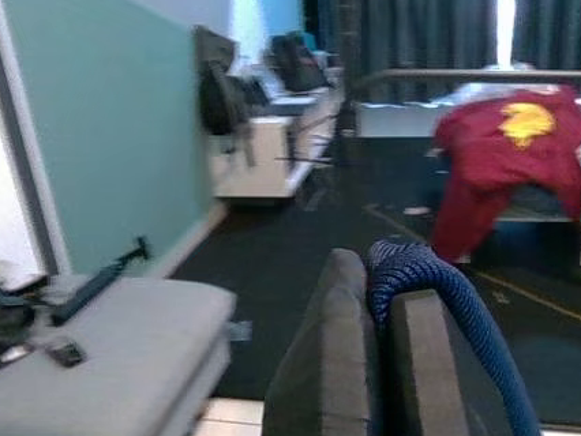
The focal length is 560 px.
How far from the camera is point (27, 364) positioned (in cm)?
103.5

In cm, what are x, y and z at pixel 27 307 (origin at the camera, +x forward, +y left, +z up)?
(111.1, 51.2, -17.4)

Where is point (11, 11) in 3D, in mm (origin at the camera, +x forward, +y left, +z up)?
(1233, 616, 458)

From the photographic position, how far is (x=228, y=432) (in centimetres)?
127.1

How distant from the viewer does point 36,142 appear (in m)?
1.324

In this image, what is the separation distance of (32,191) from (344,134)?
0.870m

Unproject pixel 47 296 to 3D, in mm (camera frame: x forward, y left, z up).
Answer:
(1237, 530, -170)

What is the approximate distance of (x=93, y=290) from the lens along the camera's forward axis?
4.025 ft

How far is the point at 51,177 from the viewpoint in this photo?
137.6 cm

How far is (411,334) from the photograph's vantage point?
0.231 ft

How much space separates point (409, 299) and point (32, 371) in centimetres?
108.5

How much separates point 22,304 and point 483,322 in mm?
1167

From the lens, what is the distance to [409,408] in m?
0.063

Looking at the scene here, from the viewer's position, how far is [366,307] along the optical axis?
3.06 inches

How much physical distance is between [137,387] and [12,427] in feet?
0.636

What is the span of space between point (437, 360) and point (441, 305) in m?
0.010

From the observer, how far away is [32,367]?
102.7 centimetres
